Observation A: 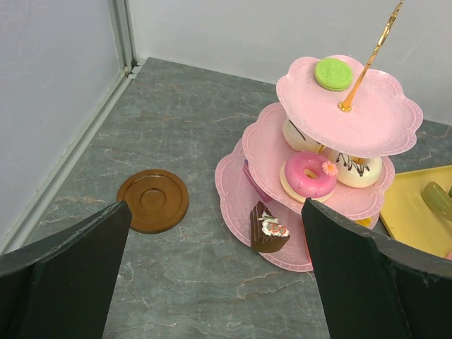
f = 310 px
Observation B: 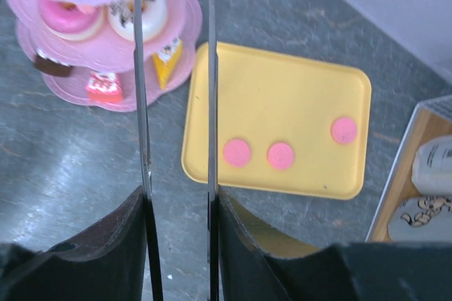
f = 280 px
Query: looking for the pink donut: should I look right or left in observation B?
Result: left
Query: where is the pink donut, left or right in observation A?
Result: right
